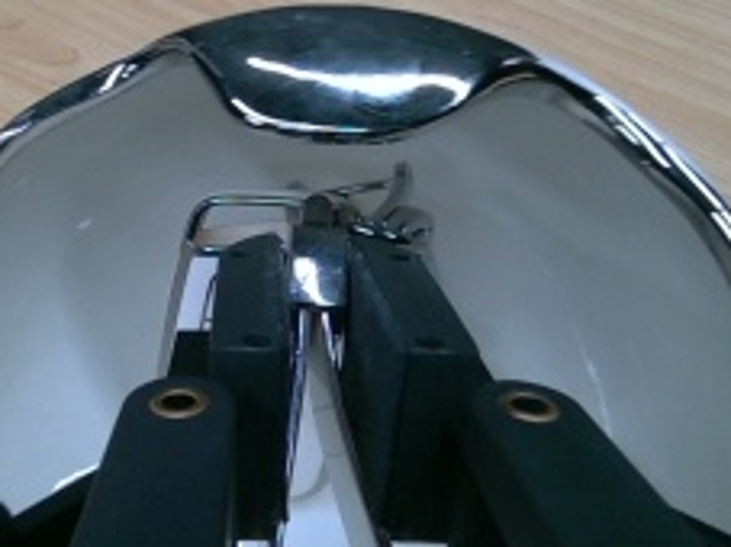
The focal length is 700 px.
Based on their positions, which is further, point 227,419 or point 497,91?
point 497,91

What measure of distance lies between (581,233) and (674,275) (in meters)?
0.018

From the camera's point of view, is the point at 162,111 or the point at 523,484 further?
the point at 162,111

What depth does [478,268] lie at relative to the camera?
12.5 centimetres

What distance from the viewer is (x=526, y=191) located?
0.408ft

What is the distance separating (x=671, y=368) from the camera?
0.111 m

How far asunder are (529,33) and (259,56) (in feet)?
0.675

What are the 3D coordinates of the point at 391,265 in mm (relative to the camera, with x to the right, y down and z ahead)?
(3, -1, 98)

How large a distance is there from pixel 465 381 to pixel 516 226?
0.125 ft

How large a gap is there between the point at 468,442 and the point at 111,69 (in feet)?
0.263

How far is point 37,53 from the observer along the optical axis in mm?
279

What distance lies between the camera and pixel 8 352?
12.3 centimetres

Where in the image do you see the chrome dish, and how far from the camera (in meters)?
(62,194), 0.125 meters

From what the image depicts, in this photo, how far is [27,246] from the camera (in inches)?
4.93

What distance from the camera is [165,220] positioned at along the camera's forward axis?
13.9 centimetres

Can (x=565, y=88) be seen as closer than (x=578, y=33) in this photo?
Yes

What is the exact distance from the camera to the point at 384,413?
82 millimetres

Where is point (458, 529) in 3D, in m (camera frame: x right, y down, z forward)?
(0.010, 0.028, 0.079)
